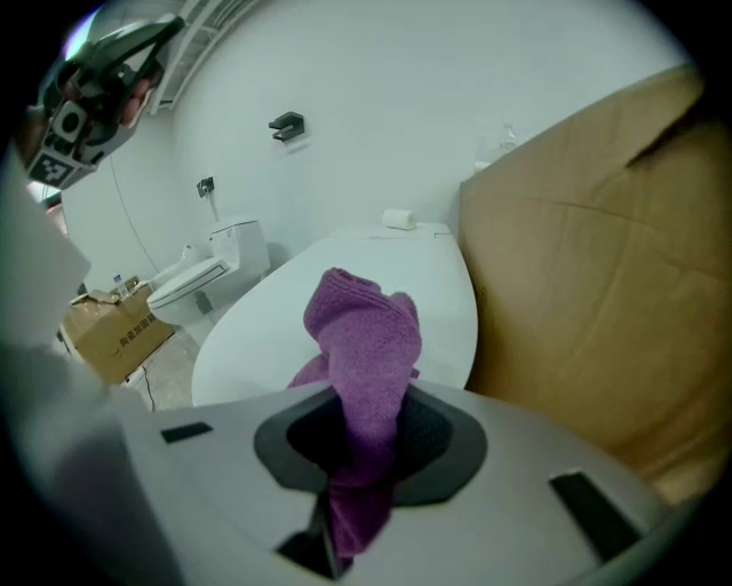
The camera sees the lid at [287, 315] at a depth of 22.1 cm.
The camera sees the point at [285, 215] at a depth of 96.7 cm.
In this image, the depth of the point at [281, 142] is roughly 73.2 cm.
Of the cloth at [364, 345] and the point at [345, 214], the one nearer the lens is the cloth at [364, 345].
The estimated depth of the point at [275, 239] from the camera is 109.4 cm.
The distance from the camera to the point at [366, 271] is 30.3 cm.
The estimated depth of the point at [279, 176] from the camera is 84.8 cm.
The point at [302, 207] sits 90.0 cm from the camera.
